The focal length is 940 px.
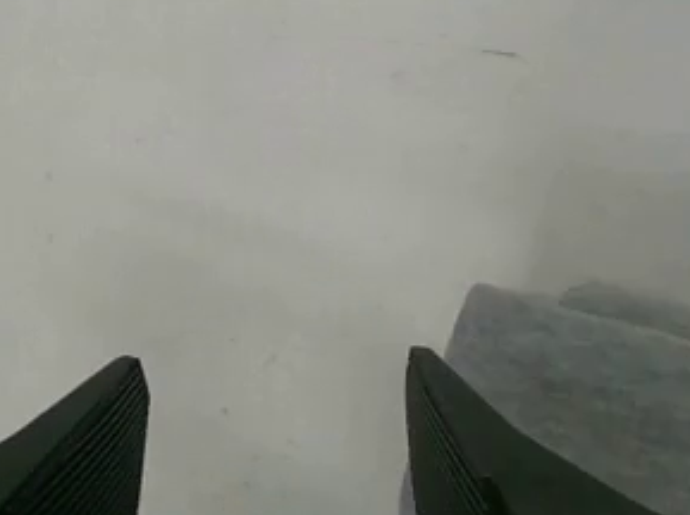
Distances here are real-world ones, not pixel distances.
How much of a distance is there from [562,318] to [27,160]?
0.851 feet

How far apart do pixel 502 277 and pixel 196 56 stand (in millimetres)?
136

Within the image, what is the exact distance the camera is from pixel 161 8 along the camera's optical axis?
32.2cm

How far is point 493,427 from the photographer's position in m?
0.110

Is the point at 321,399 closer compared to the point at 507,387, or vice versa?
the point at 507,387

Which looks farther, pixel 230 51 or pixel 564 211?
pixel 230 51

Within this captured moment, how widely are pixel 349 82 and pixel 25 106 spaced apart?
0.176 meters

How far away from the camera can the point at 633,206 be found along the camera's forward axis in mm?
212

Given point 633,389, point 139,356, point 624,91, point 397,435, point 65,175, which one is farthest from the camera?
point 65,175

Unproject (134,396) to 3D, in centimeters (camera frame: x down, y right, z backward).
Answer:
(2.0, -3.0, -13.5)

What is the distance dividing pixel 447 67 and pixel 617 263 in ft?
0.224

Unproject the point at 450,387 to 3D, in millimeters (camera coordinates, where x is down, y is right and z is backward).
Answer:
(17, 14, -127)

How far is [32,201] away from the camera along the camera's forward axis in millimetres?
378

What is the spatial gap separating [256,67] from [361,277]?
3.04 inches

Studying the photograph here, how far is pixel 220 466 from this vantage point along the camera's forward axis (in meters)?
0.302

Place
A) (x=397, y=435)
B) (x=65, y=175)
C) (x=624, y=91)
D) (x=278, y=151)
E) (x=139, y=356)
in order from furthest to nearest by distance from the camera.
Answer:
(x=65, y=175) → (x=139, y=356) → (x=278, y=151) → (x=397, y=435) → (x=624, y=91)

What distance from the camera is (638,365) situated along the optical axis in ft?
0.617

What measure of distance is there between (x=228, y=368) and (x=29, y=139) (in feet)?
0.484

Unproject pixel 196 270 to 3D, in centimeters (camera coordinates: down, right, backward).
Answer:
(0.4, -4.9, -30.9)

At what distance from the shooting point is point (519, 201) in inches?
9.09

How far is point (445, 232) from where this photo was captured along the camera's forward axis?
245mm

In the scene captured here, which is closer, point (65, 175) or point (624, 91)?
point (624, 91)

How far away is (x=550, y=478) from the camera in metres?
0.094
